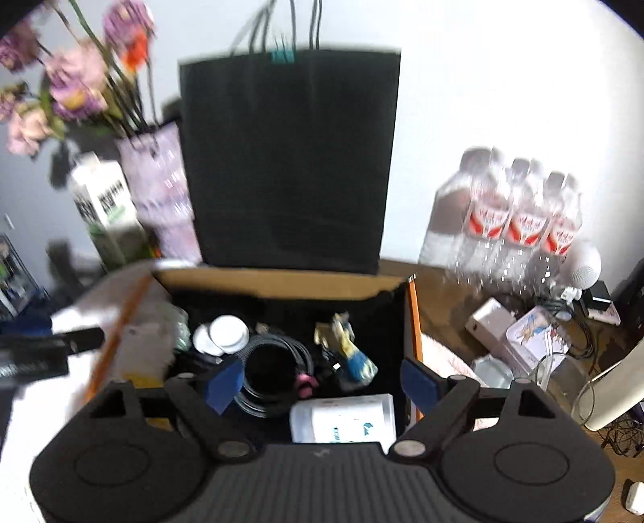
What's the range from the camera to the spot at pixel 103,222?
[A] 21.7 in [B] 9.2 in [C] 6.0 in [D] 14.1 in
[D] 14.1 in
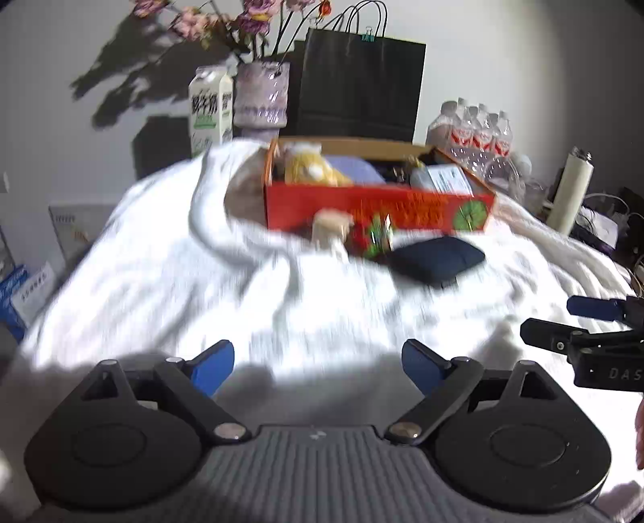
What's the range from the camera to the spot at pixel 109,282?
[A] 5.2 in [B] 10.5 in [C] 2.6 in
[B] 10.5 in
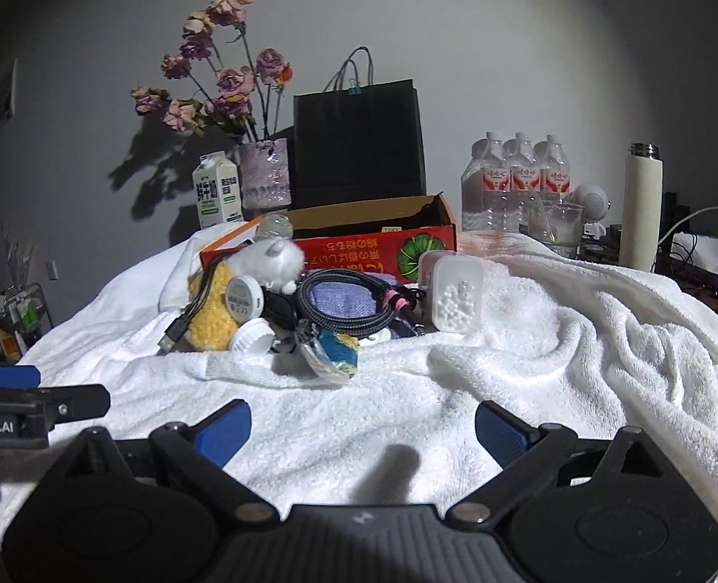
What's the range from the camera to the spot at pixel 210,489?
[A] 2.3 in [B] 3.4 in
[A] 2.3 in
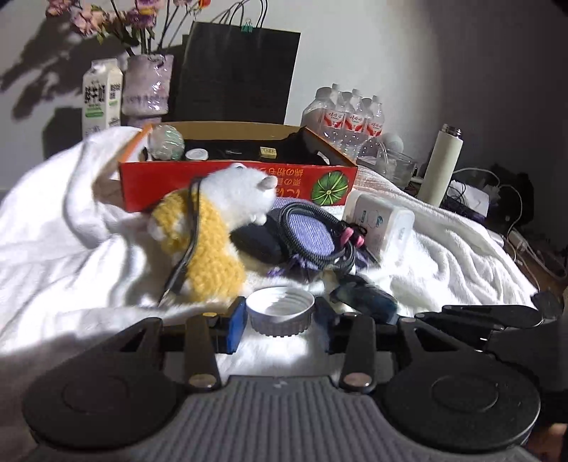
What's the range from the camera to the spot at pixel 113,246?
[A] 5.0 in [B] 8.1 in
[B] 8.1 in
